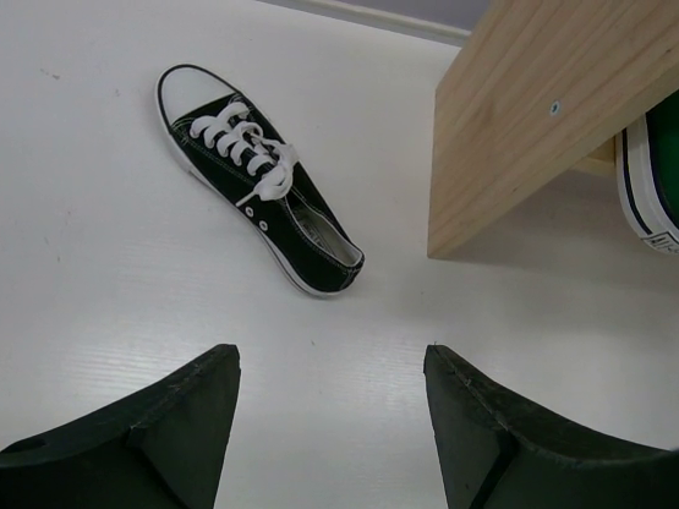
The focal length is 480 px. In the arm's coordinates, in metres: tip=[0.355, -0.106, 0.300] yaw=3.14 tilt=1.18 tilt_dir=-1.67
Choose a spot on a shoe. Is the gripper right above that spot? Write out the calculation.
Shoe: pixel (225, 141)
Going straight down, the gripper lands at: (268, 406)
Offset right in the image ≈ -0.047 m
Offset up in the image ≈ 0.205 m
Image right, in the arm's axes = (cos(yaw), sin(yaw)) = (cos(3.14), sin(3.14)) = (-1.000, 0.002)
Image up, in the arm's axes = (-sin(yaw), cos(yaw)) = (-0.002, -1.000)
Move = offset right × image right + offset up × image up = -0.047 × (-1.000, 0.002) + 0.205 × (-0.002, -1.000) = (0.047, -0.205) m
Goal = tip + move = (0.355, -0.106) + (0.047, -0.205) = (0.402, -0.311) m
Length of the move = √(0.047² + (-0.205)²) = 0.210 m
Lined up (within 0.02 m)? 0.210 ≥ 0.02, so no
